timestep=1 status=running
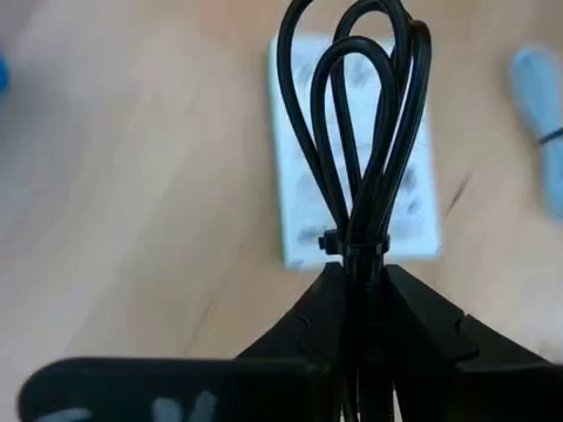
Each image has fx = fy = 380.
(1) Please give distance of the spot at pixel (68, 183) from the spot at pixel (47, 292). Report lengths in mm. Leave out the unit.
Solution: 51
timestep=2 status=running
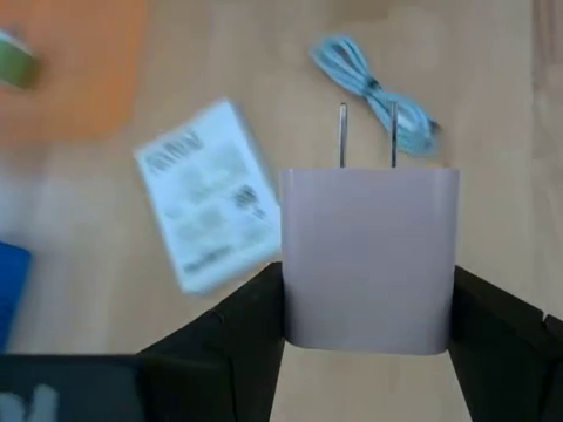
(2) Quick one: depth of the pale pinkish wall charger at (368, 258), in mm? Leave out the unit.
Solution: 86
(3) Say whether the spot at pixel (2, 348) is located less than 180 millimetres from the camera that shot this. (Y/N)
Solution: N
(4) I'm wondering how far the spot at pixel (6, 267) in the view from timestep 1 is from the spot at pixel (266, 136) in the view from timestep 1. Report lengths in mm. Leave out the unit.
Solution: 135
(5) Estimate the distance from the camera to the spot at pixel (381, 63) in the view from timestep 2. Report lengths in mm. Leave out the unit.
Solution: 260
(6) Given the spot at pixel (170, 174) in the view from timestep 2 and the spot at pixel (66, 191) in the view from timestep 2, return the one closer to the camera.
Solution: spot at pixel (170, 174) in the view from timestep 2
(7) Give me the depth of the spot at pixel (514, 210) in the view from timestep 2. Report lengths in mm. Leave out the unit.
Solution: 210
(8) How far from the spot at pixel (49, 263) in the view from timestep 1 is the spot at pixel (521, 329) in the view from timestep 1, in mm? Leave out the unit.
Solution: 255
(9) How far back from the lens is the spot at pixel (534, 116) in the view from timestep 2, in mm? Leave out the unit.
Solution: 219
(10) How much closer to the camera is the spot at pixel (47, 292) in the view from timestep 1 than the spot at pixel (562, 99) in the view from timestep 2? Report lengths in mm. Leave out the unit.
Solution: 33
